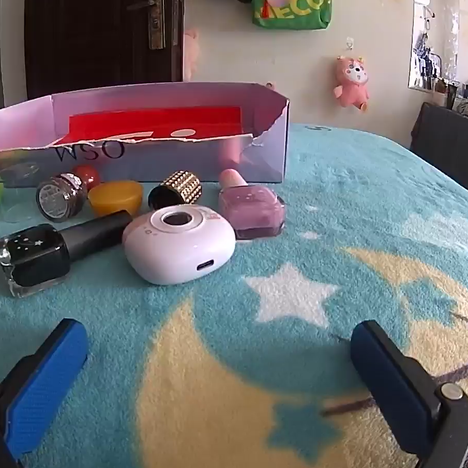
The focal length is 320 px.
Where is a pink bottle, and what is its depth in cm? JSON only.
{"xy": [254, 209], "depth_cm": 17.0}
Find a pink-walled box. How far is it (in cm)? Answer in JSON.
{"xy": [10, 139], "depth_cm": 31.0}
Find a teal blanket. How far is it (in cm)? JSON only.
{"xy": [216, 417], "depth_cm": 8.4}
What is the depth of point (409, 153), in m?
0.38
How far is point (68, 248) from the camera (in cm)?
14.0
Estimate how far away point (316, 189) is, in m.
0.24
